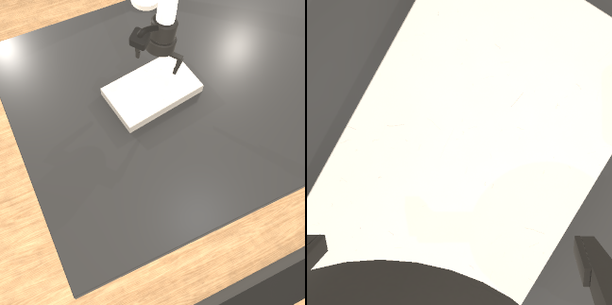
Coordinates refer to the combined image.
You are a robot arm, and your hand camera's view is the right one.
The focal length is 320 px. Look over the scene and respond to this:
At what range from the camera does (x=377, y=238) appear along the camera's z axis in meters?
0.197

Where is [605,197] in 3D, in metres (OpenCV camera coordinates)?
(0.099, 0.031, 0.203)

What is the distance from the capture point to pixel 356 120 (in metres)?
0.191

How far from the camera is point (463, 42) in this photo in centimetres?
17.8

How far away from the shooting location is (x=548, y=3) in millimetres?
169

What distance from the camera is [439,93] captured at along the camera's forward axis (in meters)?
0.183

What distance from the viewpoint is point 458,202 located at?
0.617 feet

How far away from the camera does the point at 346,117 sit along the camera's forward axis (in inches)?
8.72

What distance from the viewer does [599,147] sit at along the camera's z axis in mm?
173

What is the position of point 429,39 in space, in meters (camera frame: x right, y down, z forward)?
(-0.015, -0.062, 0.181)

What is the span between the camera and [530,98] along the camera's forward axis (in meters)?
0.176
